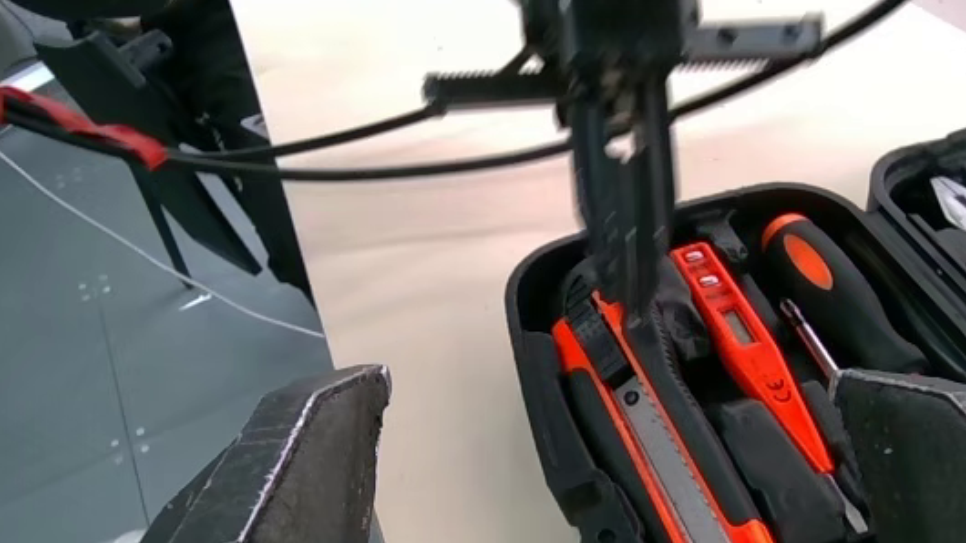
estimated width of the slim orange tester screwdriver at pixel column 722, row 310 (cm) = 1.8
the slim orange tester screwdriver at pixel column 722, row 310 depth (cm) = 25.5
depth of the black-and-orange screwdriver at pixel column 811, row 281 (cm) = 25.6
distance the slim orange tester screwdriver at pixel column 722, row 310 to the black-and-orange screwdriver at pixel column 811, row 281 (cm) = 3.4
